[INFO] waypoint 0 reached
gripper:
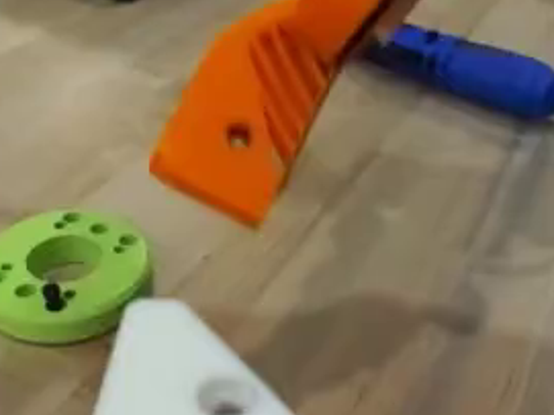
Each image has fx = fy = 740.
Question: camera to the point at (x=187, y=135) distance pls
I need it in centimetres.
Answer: About 22cm.

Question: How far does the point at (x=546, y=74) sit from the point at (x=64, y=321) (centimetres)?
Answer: About 40cm.

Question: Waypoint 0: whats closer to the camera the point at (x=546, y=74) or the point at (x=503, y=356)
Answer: The point at (x=503, y=356).

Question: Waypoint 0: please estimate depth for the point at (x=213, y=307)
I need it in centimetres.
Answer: About 40cm.

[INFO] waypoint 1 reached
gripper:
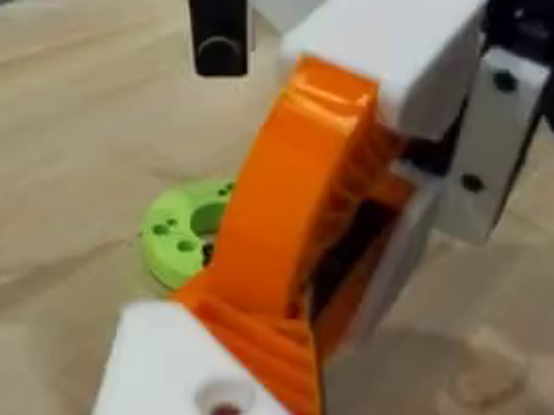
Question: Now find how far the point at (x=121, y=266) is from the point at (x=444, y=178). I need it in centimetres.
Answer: About 24cm.

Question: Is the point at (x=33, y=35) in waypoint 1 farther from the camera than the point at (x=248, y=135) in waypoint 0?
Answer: Yes.

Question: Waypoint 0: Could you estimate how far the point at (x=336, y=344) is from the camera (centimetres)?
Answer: About 38cm.

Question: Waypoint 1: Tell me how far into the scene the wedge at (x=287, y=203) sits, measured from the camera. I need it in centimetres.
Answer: About 13cm.

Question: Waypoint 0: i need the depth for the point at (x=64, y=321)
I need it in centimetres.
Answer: About 36cm.

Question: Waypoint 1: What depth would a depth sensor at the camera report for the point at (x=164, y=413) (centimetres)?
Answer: About 11cm.

